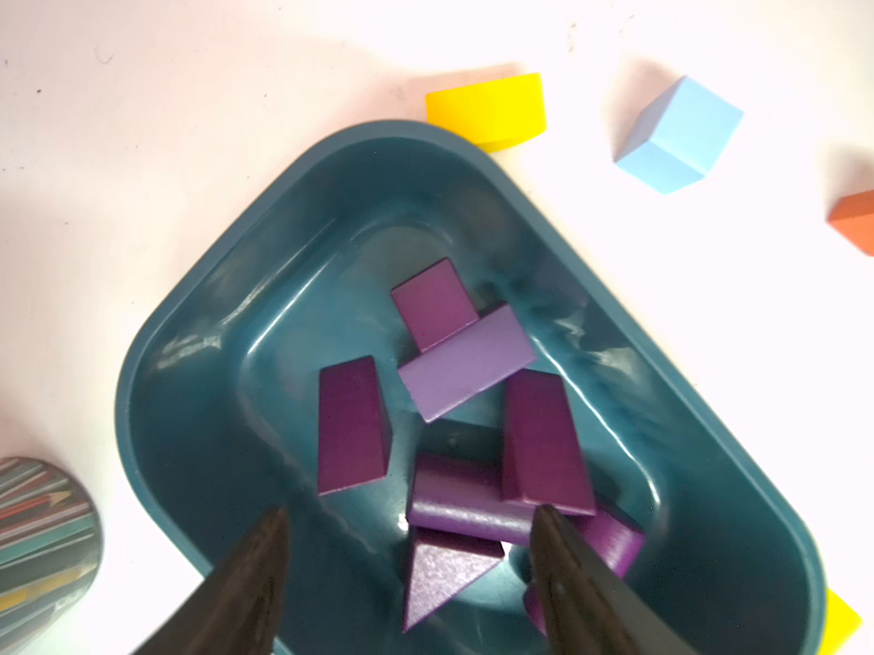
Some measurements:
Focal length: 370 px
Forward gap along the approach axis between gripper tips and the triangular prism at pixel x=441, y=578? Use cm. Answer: 3.7
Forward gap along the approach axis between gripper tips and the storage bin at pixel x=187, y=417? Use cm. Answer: 6.0
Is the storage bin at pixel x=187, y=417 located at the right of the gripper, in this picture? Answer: no
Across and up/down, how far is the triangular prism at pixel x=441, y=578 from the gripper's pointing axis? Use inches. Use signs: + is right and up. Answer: (0.6, -3.4)
